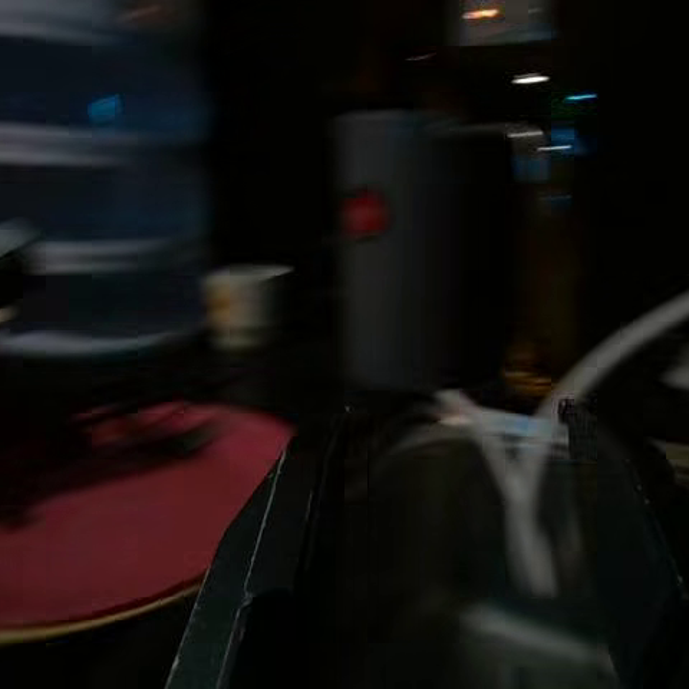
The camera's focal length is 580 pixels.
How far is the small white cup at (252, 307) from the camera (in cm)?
63.4
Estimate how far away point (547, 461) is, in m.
0.50
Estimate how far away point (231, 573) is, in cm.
6.8
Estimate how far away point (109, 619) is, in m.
0.23
